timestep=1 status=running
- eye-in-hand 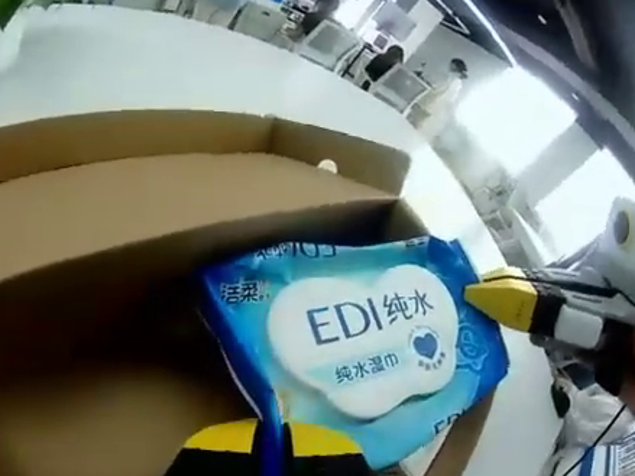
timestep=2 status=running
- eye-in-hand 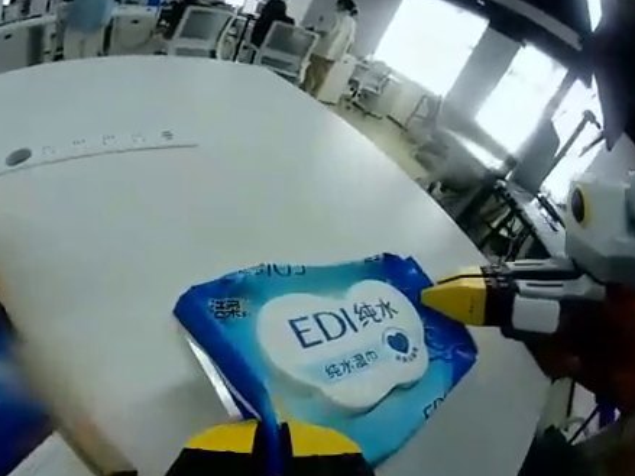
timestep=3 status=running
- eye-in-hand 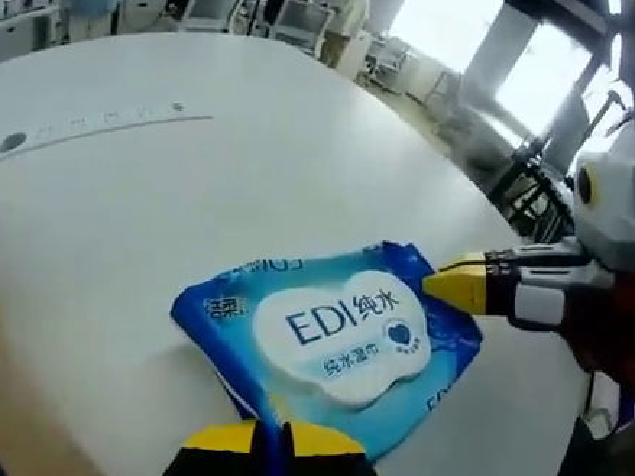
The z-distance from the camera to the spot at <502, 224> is 47 cm.
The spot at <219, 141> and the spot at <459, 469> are 37 cm apart.
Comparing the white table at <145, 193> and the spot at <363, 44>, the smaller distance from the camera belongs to the white table at <145, 193>.
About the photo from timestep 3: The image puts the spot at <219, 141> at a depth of 30 cm.
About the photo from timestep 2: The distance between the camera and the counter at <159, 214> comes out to 26 cm.
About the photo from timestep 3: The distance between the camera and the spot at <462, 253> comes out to 33 cm.
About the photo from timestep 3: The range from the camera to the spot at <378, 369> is 13 cm.
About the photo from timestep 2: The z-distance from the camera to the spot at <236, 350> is 11 cm.
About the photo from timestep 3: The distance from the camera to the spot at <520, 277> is 15 cm.
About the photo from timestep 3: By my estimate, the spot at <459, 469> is 16 cm from the camera.
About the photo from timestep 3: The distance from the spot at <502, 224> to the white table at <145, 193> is 53 cm.
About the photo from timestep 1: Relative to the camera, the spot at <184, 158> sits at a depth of 22 cm.
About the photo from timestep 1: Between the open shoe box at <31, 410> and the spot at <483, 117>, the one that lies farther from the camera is the spot at <483, 117>.
